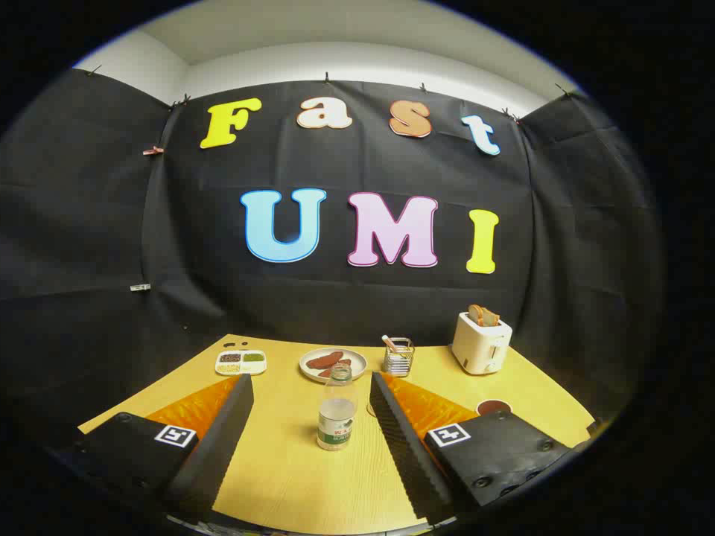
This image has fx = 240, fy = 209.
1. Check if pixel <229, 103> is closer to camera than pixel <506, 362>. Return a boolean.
False
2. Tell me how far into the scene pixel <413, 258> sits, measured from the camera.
Somewhere near 92.2cm.
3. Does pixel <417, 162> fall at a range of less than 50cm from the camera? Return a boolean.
False
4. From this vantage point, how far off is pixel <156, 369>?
It's 70.3cm away.
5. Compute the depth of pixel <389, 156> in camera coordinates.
Pixel <389, 156> sits about 90.3cm away.
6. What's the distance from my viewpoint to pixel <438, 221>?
Its depth is about 93.9cm.
